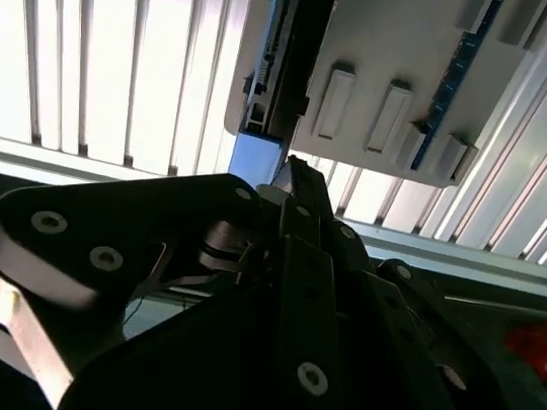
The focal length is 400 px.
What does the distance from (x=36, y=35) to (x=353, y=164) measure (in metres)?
0.268

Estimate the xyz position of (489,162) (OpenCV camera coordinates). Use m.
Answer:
(0.189, -0.037, 0.351)

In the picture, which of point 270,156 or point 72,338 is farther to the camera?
point 270,156

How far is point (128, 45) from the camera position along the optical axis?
0.305 meters

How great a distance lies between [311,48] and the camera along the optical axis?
161 mm

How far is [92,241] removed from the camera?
0.257ft

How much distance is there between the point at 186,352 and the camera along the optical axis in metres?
0.069

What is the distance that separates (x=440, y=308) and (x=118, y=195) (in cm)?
9.2

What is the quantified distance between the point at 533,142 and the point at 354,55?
0.578 ft

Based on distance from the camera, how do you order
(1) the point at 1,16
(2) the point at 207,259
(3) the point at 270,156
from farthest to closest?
1. (1) the point at 1,16
2. (3) the point at 270,156
3. (2) the point at 207,259

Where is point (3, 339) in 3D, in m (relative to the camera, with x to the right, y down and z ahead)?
(-0.058, 0.029, 0.084)

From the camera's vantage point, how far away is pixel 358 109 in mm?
319

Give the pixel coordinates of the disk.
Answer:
[287, 64]

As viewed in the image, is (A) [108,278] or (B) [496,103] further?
(B) [496,103]

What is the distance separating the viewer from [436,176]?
349 millimetres

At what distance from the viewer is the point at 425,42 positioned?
295mm

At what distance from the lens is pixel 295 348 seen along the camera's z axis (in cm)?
7.0

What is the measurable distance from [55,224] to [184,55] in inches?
10.27
